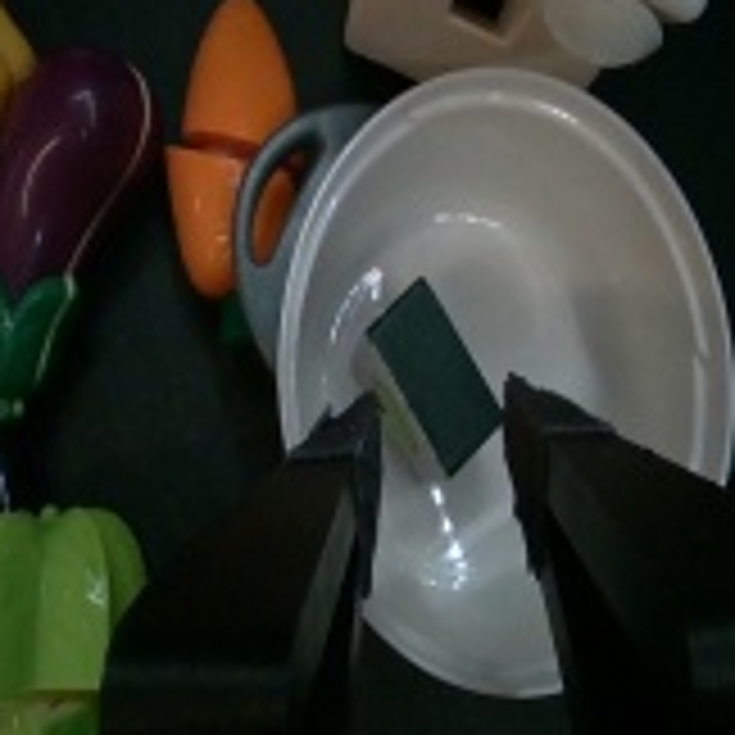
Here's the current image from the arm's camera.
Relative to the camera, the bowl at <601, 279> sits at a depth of 8 inches.
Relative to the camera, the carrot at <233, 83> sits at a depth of 7 inches.
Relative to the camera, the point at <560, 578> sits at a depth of 5 inches.
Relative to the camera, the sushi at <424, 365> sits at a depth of 7 inches.
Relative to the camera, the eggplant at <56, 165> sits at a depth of 7 inches.
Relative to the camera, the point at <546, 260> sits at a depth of 8 inches.
